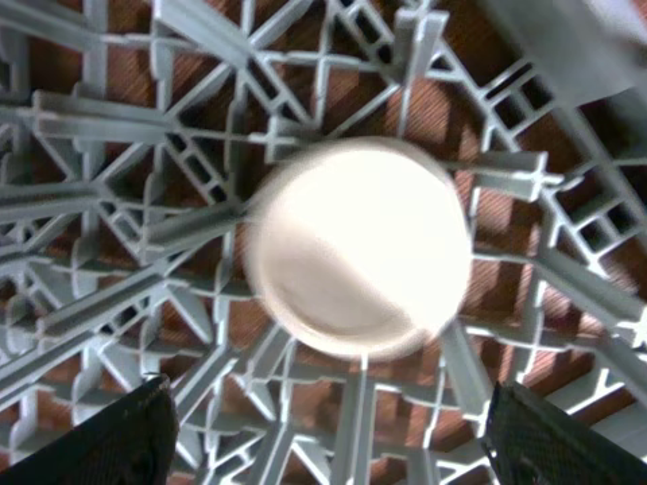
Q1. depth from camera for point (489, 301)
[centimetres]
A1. 21.5 centimetres

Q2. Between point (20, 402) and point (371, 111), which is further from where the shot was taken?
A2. point (20, 402)

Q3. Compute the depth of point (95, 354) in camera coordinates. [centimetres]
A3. 24.3 centimetres

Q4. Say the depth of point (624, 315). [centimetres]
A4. 12.5 centimetres

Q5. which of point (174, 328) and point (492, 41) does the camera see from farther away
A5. point (174, 328)

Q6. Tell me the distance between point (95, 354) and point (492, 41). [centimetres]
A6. 25.6 centimetres

